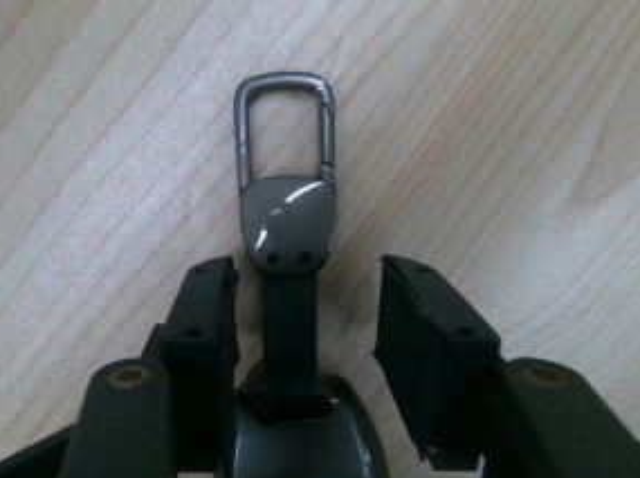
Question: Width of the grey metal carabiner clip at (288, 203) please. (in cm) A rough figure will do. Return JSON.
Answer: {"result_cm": 2}

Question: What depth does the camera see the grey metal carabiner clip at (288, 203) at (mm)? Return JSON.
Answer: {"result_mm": 87}

